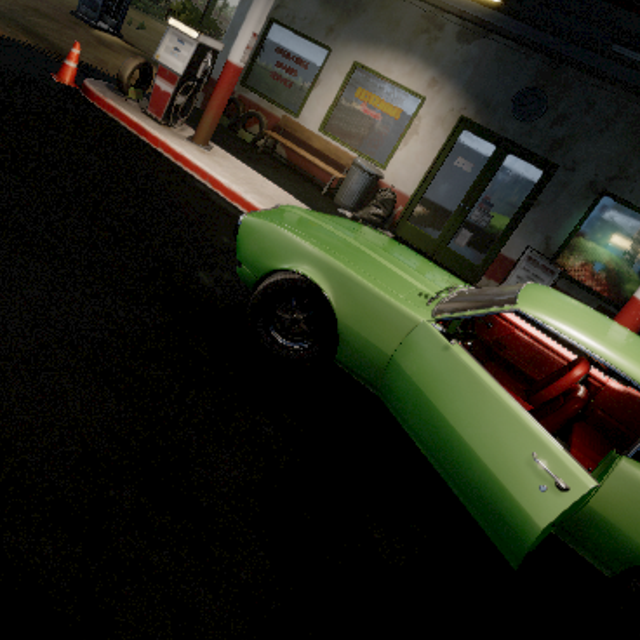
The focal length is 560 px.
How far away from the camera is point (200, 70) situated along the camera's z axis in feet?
26.8

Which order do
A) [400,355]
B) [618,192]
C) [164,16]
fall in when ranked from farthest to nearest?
[164,16] → [618,192] → [400,355]

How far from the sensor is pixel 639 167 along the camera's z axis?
369 inches

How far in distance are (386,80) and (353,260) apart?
7.78m

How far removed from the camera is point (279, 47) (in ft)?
38.2

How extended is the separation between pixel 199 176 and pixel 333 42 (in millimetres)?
5423

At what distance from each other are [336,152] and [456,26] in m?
3.17

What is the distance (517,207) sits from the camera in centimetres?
1032

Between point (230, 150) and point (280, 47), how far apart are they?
3108 mm

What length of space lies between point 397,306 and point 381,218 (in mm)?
7118

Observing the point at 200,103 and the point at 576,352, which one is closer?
the point at 576,352

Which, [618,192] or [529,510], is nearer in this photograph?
[529,510]

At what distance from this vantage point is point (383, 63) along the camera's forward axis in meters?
10.7

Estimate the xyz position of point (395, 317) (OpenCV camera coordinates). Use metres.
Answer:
(0.51, -0.04, 3.98)

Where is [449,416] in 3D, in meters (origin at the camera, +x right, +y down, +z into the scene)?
(0.78, 0.57, 3.61)

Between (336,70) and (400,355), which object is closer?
(400,355)

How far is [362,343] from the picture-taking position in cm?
409

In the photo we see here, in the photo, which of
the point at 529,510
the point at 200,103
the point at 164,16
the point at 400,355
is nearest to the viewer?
the point at 529,510

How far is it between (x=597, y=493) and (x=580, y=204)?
743cm

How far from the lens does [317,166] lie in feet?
38.3

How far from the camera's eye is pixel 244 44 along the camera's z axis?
309 inches

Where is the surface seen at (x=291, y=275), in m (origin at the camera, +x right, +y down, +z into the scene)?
(-0.23, -0.35, 4.23)

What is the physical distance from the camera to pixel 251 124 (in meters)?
12.2
